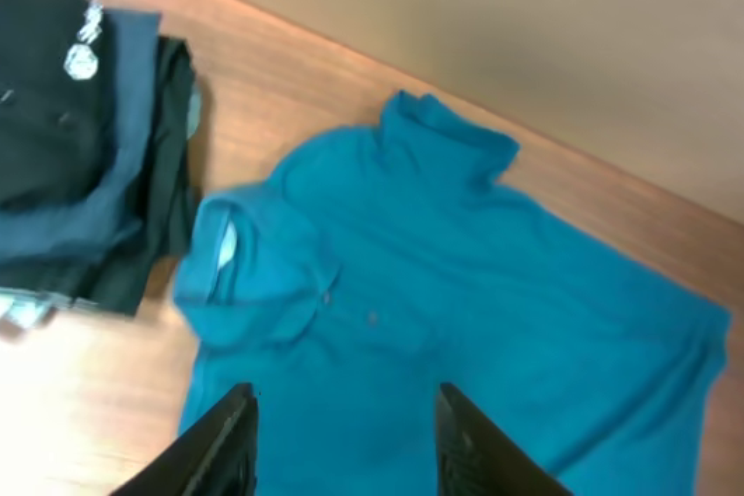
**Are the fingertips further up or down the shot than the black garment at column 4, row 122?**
In the shot, the fingertips appear further down.

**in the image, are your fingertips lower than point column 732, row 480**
No.

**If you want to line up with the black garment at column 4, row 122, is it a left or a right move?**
The answer is left.

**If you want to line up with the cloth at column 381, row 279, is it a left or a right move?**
The answer is right.

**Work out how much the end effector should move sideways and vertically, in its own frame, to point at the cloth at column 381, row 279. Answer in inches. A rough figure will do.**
You'd move 1 inch right and 8 inches down.

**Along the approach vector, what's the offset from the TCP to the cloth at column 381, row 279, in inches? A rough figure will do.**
15 inches from the fingertips.

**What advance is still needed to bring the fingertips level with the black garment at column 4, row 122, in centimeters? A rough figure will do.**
About 27 centimeters.

